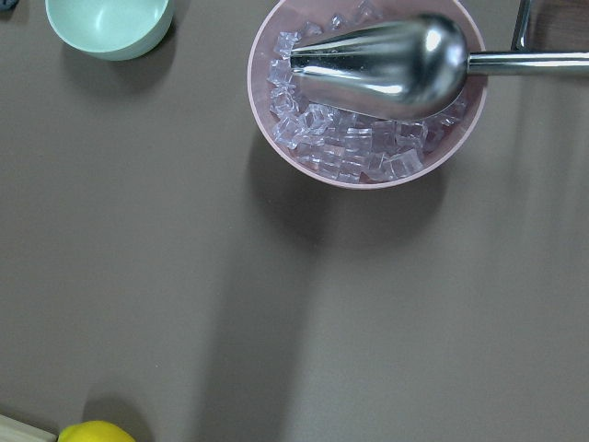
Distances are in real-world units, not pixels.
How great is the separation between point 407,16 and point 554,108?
196 mm

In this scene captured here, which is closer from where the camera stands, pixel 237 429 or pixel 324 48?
pixel 324 48

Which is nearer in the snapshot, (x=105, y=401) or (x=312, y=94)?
(x=312, y=94)

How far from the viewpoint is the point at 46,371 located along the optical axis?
1.412 feet

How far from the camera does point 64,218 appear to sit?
454 millimetres

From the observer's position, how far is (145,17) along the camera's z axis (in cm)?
47.7

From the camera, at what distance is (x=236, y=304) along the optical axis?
16.72 inches

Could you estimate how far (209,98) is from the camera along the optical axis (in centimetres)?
46.1

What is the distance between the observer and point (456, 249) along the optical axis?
415 millimetres

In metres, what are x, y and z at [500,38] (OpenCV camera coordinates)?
(0.214, -0.190, 0.444)

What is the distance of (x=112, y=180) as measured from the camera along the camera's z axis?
0.456 m

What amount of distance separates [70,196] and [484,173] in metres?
0.432

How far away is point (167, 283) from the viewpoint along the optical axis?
434 mm

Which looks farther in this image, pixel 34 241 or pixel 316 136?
pixel 34 241

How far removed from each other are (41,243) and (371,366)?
363mm

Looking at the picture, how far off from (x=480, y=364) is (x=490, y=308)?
5.2 centimetres

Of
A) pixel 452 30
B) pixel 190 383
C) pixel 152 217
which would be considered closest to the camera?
pixel 452 30

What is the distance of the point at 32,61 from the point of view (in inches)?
19.16

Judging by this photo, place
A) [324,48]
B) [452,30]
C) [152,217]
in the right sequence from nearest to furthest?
[452,30], [324,48], [152,217]

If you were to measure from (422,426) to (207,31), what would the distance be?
46.2 centimetres

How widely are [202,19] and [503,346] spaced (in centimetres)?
46.2

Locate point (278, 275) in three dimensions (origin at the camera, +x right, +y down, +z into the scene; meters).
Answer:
(-0.017, 0.056, 0.426)

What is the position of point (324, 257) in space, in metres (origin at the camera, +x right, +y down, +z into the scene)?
(0.029, 0.038, 0.425)
